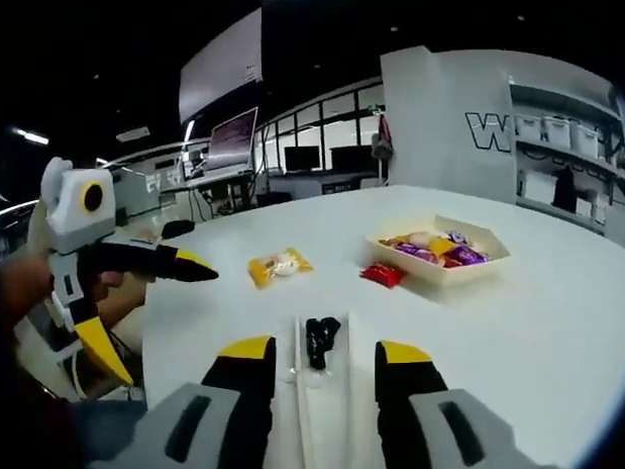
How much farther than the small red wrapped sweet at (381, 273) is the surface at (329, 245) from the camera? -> 118 mm
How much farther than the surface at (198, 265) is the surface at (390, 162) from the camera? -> 2392 mm
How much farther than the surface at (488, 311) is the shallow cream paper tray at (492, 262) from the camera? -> 23 mm
